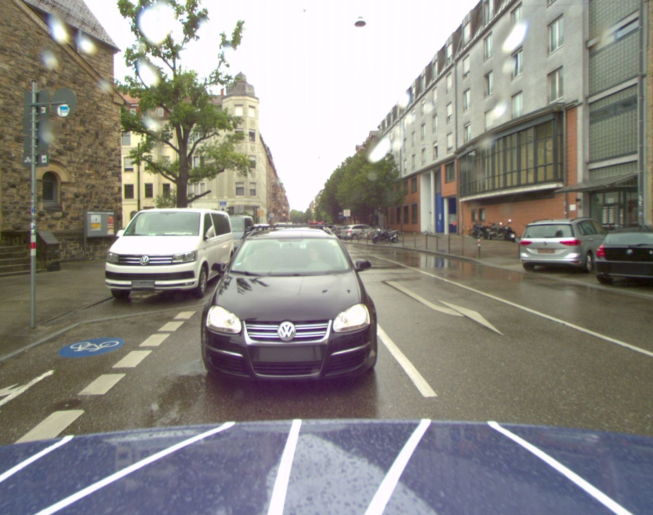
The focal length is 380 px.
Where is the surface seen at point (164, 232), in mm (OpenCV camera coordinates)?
(-4469, -706, 10048)

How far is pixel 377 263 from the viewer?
54.3 ft

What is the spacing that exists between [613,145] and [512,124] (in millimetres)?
6093

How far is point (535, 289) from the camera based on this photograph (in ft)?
40.4

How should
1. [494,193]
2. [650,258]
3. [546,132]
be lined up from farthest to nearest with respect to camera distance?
1. [494,193]
2. [546,132]
3. [650,258]

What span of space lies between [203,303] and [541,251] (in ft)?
33.1

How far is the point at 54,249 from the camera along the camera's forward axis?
1084cm

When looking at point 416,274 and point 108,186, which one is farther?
point 108,186

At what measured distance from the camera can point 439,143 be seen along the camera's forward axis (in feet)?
126

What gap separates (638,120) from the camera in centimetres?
1692

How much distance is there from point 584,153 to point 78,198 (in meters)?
23.1

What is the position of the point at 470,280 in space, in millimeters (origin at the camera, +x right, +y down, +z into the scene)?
(4299, 627, 11967)

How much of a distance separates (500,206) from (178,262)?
83.7 feet

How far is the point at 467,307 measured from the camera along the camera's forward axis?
7943 millimetres

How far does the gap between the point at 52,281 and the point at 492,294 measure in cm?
1162

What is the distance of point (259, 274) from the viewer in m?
5.47

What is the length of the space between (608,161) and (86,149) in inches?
900

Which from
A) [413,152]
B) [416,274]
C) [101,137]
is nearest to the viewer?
[416,274]

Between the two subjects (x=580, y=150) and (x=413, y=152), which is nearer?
(x=580, y=150)

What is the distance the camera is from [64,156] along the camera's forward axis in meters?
13.2

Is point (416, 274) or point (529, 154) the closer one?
point (416, 274)

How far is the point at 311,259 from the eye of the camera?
5.18 m

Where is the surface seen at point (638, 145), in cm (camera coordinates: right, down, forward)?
(1320, -484, 1704)
